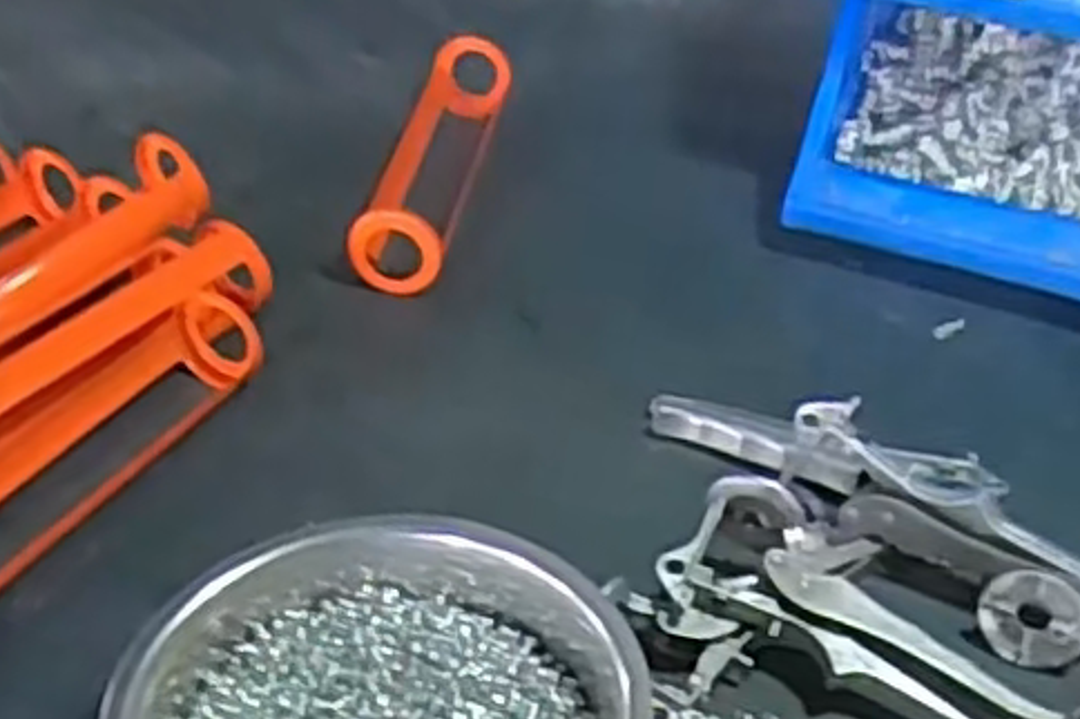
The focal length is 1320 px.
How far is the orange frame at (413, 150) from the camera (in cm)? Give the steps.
Endpoints: (479, 35), (376, 291)
Actual size ≈ 17.8 cm
Apparent size = √((479 - 376)² + (291 - 35)²) = 276 px
Depth = focal length · actual size / apparent size = 1320 · 17.8 / 276 = 85.1 cm
